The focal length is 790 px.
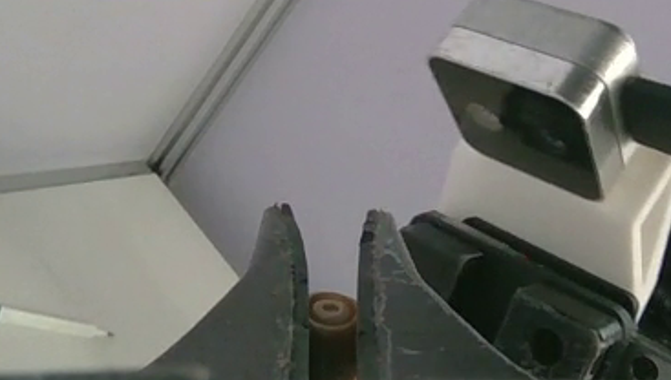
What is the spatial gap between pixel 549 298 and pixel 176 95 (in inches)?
30.65

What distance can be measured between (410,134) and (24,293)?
0.415 metres

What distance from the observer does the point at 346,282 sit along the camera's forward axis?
108 millimetres

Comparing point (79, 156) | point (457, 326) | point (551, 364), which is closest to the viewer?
point (457, 326)

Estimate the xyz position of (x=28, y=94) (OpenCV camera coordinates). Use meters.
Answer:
(-0.287, -0.090, 0.733)

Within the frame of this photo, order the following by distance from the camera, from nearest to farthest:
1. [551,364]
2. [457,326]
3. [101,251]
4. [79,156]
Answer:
[457,326]
[551,364]
[101,251]
[79,156]

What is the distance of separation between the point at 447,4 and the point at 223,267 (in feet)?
1.239

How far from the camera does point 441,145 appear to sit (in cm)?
83.8

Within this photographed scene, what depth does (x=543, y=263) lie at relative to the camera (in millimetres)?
184

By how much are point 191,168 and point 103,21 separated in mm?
307

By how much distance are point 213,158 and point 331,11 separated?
245mm

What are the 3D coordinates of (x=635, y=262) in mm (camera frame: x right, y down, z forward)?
(68, 16, 177)

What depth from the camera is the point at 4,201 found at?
75.2 cm

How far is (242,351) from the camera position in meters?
0.085

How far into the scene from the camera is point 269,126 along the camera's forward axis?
94.5cm

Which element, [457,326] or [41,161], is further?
[41,161]

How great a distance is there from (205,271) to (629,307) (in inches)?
28.12

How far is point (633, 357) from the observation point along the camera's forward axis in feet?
0.575

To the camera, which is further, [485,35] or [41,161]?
[41,161]

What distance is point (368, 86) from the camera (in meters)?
0.874

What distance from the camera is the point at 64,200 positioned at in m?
0.806

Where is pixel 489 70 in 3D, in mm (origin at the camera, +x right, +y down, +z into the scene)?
(34, -26, 170)
